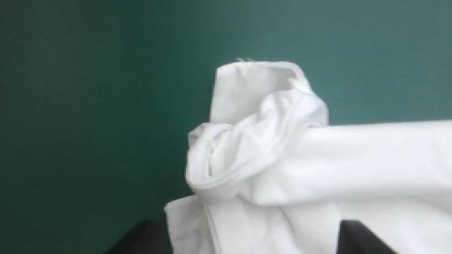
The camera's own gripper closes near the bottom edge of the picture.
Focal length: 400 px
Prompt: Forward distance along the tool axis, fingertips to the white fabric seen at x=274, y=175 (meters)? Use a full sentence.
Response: The fingertips would draw even with the white fabric after a forward move of 0.093 m.

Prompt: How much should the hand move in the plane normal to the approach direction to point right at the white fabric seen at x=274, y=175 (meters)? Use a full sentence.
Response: The in-plane displacement from the gripper axis to the white fabric seen at x=274, y=175 amounts to 0.013 m to the right and 0.020 m down.

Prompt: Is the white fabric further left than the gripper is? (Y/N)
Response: N

